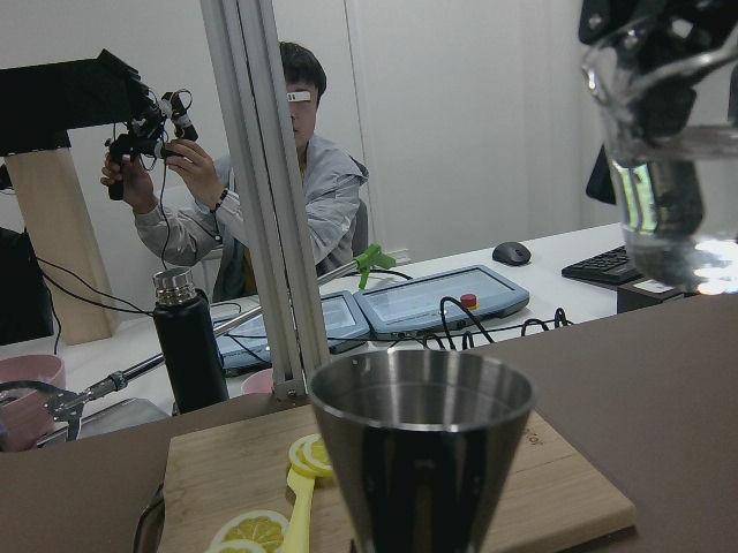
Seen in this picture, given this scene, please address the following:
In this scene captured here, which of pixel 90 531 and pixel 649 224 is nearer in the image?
pixel 649 224

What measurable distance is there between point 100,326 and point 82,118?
0.417 metres

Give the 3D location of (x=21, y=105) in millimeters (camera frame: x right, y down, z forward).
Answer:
(-636, -319, 975)

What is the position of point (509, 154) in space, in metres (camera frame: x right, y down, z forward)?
(0.679, -0.607, 2.611)

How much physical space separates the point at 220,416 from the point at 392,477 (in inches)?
19.19

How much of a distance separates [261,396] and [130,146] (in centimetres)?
72.7

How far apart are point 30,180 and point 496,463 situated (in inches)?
44.89

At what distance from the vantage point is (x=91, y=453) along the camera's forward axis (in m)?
0.540

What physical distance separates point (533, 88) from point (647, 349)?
2158mm

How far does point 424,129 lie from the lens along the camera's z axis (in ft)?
8.141

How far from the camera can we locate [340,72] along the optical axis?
2323 millimetres

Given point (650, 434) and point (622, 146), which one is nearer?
point (622, 146)

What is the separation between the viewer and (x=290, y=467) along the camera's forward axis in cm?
45.1

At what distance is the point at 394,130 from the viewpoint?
2451 mm

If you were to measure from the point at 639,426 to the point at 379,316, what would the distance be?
21.98 inches

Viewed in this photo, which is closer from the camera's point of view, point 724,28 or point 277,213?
point 724,28

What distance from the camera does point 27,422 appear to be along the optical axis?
69.6 centimetres

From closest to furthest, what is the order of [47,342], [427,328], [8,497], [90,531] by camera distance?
1. [90,531]
2. [8,497]
3. [427,328]
4. [47,342]

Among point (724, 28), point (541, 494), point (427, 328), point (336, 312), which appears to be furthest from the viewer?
point (336, 312)

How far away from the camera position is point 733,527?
1.171ft

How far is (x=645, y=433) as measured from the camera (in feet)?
1.507

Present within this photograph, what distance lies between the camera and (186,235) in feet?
4.598

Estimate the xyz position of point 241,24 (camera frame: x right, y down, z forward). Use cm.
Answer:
(-11.3, -22.6, 47.4)
